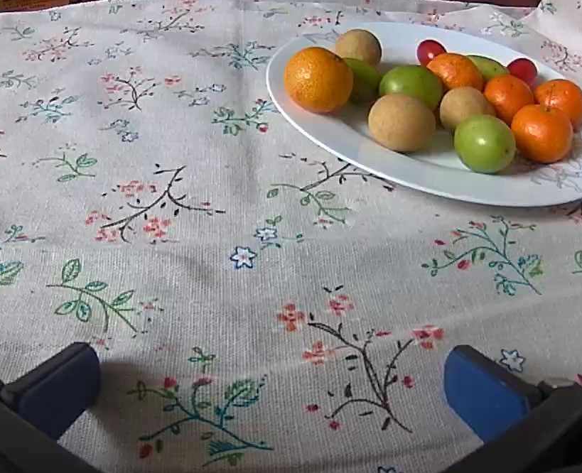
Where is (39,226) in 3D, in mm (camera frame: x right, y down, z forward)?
(-103, -4, 201)

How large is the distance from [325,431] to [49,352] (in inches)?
3.50

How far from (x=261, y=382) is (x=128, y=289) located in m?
0.059

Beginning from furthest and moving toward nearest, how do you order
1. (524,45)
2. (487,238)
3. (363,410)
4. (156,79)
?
(524,45)
(156,79)
(487,238)
(363,410)

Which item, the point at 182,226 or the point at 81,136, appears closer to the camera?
the point at 182,226

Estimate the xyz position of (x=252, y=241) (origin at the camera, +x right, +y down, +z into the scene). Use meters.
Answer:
(-0.014, 0.002, 0.200)

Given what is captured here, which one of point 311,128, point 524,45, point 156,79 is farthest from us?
point 524,45

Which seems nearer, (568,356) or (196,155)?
(568,356)

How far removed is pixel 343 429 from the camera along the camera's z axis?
141 millimetres

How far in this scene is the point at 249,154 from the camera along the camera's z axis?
0.244 meters

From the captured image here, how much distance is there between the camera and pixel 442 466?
13.2 cm

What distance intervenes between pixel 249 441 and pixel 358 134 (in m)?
0.159

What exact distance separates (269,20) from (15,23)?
215 millimetres

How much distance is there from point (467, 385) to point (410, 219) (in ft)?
0.333

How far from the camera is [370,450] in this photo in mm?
136

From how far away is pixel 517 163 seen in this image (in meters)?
0.244

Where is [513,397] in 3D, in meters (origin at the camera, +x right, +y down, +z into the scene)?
(0.045, 0.032, 0.097)

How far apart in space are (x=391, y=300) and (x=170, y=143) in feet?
0.436

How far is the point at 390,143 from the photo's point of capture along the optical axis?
237 millimetres

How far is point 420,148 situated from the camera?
0.787 feet

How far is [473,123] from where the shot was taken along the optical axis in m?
0.225

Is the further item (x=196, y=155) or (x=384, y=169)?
(x=196, y=155)

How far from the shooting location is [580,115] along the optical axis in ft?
0.845
